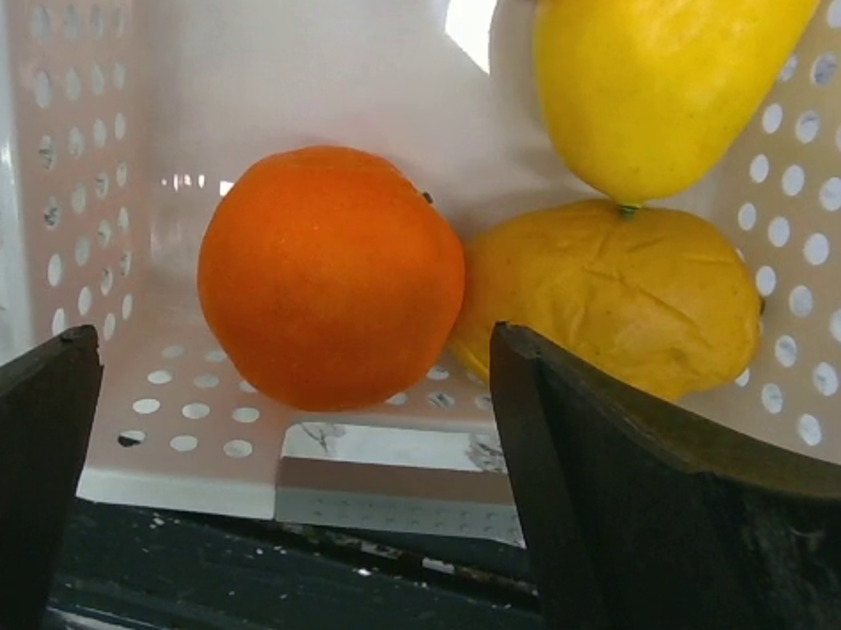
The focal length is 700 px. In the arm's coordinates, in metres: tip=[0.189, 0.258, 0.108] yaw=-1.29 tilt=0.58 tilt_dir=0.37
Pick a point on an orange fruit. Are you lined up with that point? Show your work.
Orange fruit: pixel (329, 265)
Where the gripper would land: (306, 308)
Gap right in the picture ≈ 0.006 m
Gap up in the picture ≈ 0.010 m
Picture right, in the arm's axes = (cos(yaw), sin(yaw)) = (cos(-1.29), sin(-1.29)) = (0.277, -0.961)
Picture up, in the arm's axes = (-sin(yaw), cos(yaw)) = (0.961, 0.277)
Move = gap right × picture right + gap up × picture up = 0.006 × (0.277, -0.961) + 0.010 × (0.961, 0.277) = (0.011, -0.003) m
New position = tip + move = (0.189, 0.258) + (0.011, -0.003) = (0.200, 0.255) m
Length of the move = √(0.011² + (-0.003)²) = 0.011 m
Lined up (within 0.02 m)? 0.011 < 0.02, so yes
